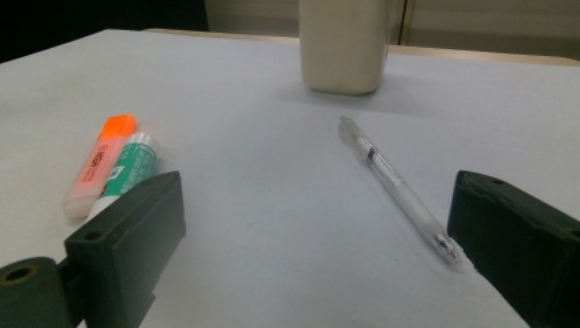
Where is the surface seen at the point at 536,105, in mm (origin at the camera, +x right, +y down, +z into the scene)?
(220, -51, 262)

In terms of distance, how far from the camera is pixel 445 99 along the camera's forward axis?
0.28 m

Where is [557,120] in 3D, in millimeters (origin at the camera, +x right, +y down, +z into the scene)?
(220, -35, 242)

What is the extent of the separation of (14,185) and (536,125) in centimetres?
41.1

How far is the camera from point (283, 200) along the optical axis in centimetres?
19.2

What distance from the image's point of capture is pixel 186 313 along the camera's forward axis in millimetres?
138

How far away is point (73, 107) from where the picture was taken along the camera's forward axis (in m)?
0.33

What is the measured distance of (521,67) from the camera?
13.05 inches

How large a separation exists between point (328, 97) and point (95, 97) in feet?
0.88

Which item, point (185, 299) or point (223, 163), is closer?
point (185, 299)

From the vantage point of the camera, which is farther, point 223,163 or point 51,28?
point 51,28

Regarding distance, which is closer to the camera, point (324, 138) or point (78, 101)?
point (324, 138)

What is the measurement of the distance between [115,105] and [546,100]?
42.6cm

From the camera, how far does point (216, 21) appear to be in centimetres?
165.4

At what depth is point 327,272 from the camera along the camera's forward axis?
0.15 metres

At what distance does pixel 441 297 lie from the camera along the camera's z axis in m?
0.14

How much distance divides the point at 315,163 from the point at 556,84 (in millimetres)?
266

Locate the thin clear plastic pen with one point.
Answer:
[398, 187]
